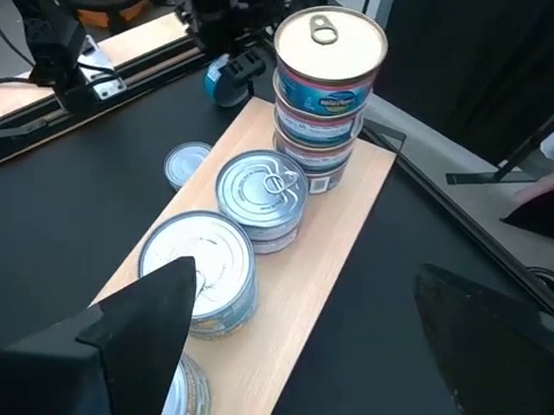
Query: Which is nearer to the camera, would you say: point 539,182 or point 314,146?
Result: point 314,146
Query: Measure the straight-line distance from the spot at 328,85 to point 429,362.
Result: 14.6 inches
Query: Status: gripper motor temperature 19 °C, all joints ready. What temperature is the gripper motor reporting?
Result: The gripper motor is reporting 19 °C.
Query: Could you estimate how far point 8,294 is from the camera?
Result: 19.9 inches
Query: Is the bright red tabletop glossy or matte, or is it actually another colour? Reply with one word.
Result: Black
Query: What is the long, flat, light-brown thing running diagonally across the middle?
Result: It is a board with a wood-like surface.
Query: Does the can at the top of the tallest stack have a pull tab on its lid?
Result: Yes, there is a pull tab on its lid.
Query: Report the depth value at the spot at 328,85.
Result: 10.9 inches
